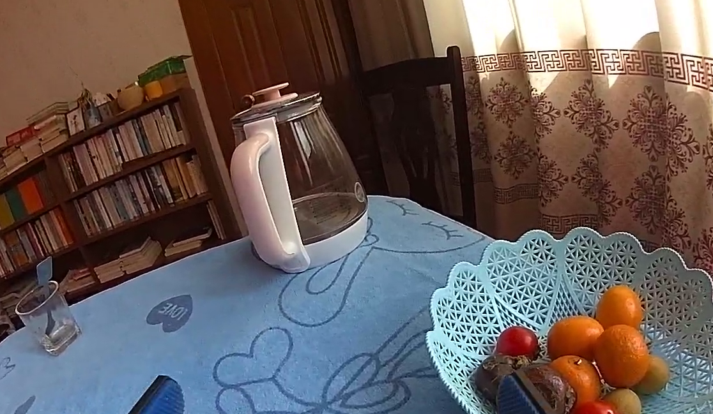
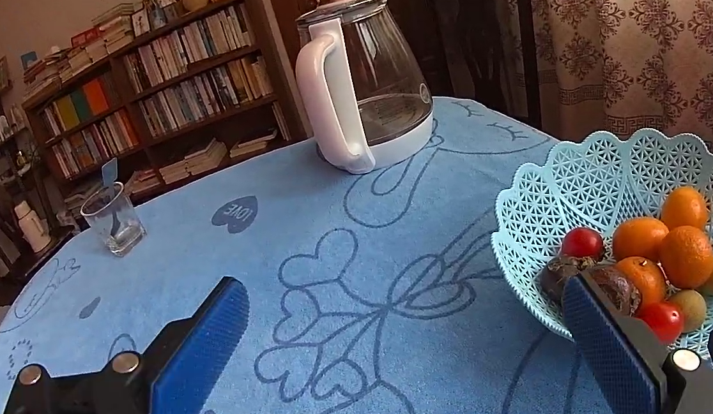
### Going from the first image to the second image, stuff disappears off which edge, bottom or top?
Top

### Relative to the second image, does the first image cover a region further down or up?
Up

